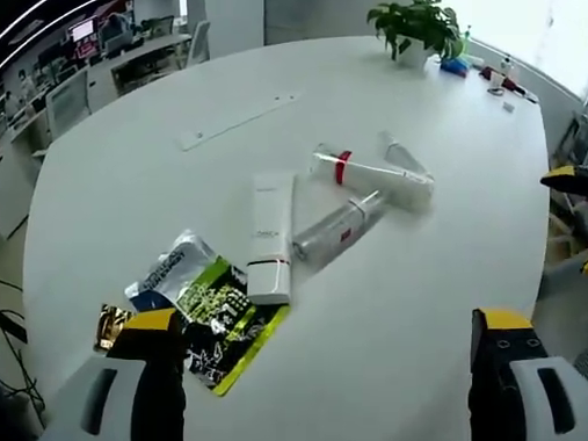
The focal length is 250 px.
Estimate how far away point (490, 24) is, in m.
1.391
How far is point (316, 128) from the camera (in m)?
0.440
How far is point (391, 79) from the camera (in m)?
0.688
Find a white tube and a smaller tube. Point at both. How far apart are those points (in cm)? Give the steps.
White tube: at (268, 270), depth ~ 21.5 cm
Smaller tube: at (325, 237), depth ~ 25.1 cm
Gap across the image ~ 5.9 cm
Depth gap = 25.1 - 21.5 = 3.6 cm
Total distance = sqrt(gap across the image**2 + depth gap**2) = sqrt(5.9**2 + 3.6**2) = 6.9 cm
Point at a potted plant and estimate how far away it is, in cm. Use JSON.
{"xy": [420, 28], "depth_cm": 66.9}
